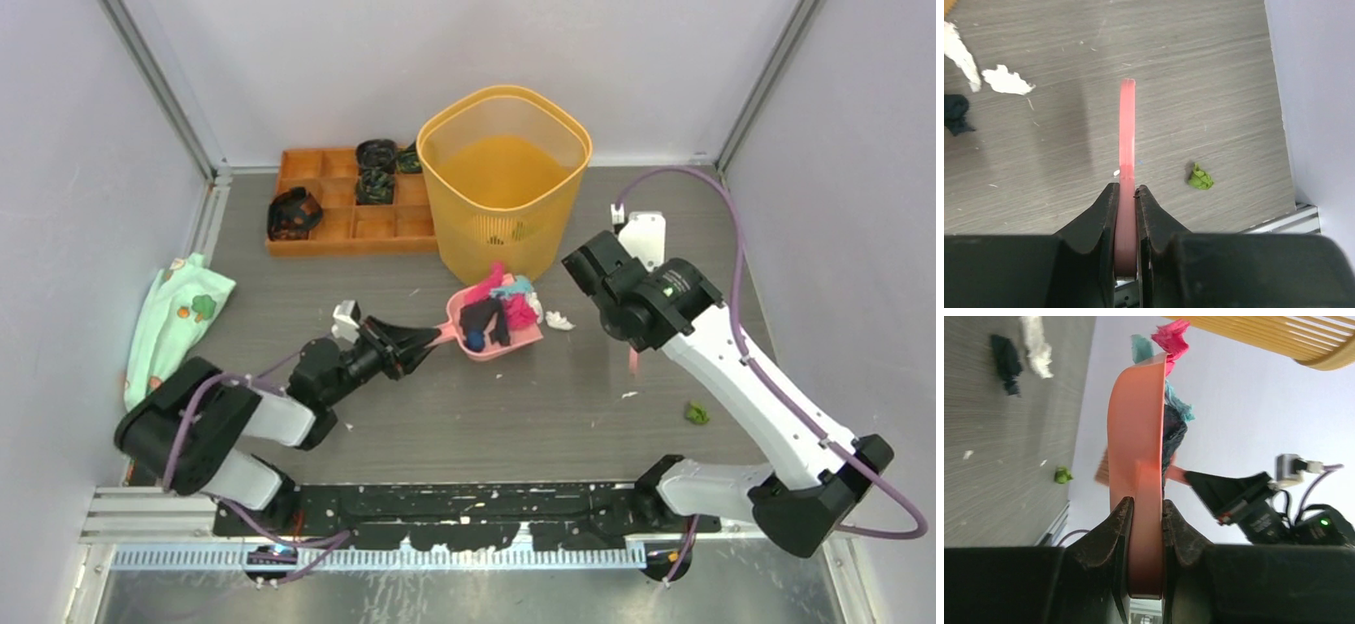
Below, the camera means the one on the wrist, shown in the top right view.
<question>Which is at less depth: the flat pink sweeper at x=1125, y=128 or the spot at pixel x=1162, y=178?</question>
<answer>The flat pink sweeper at x=1125, y=128, by the look of it.</answer>
<question>From the flat pink sweeper at x=1125, y=128, how far is the spot at pixel x=1226, y=127?</question>
<answer>Looks like 30.7 centimetres.</answer>
<question>How distant is the spot at pixel x=1162, y=178 from the spot at pixel x=1126, y=293?</question>
<answer>About 17.6 centimetres, straight-line.</answer>
<question>Could you work out the distance between the spot at pixel x=1164, y=89 and the spot at pixel x=1037, y=164?</question>
<answer>Looks like 20.5 centimetres.</answer>
<question>In the actual world, the spot at pixel x=1192, y=82 is how far from the spot at pixel x=1136, y=14?</question>
<answer>My estimate is 12.3 centimetres.</answer>
<question>does the camera sit more than 14 centimetres from the spot at pixel x=1037, y=164</question>
<answer>yes</answer>
<question>How far away from the viewer does the spot at pixel x=1192, y=82 sit?</question>
<answer>About 41.5 centimetres from the camera.</answer>
<question>What's the depth of the spot at pixel x=1126, y=293 in this frame?</question>
<answer>Roughly 39.9 centimetres.</answer>
